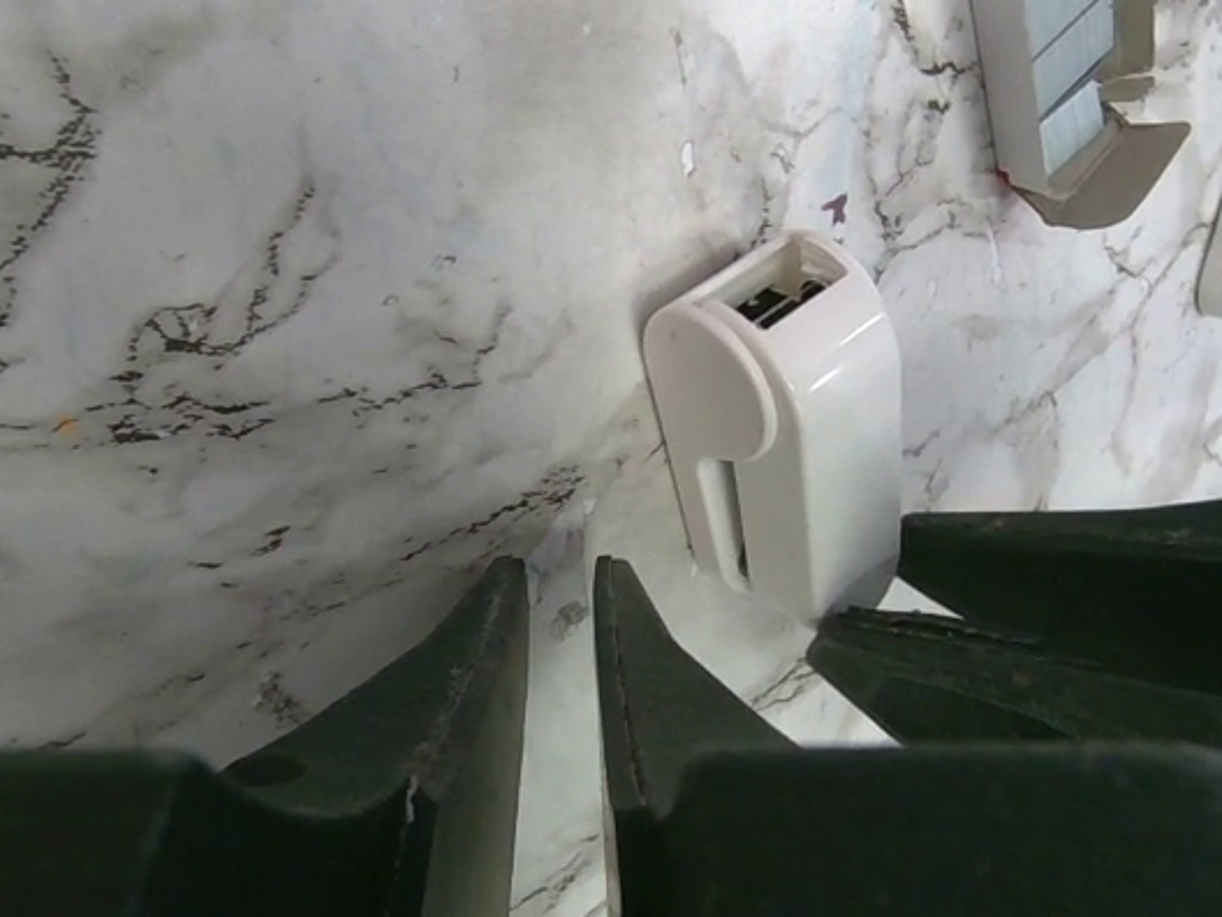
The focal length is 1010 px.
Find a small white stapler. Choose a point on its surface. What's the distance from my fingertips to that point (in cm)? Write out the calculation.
Where the fingertips would meet: pixel (559, 579), depth ≈ 14.9 cm
Small white stapler: pixel (774, 348), depth ≈ 13.5 cm
Ahead = object depth - fingertip depth = 13.5 - 14.9 = -1.4 cm
Right of the fingertips ≈ 3.0 cm
Down from the fingertips ≈ -3.3 cm
Straight-line distance = sqrt(ahead^2 + right^2 + down^2) = sqrt((-1.4)^2 + 3.0^2 + (-3.3)^2) = 4.7 cm
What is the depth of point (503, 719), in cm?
10.9
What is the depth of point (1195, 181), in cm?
27.0
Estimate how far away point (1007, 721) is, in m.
0.13
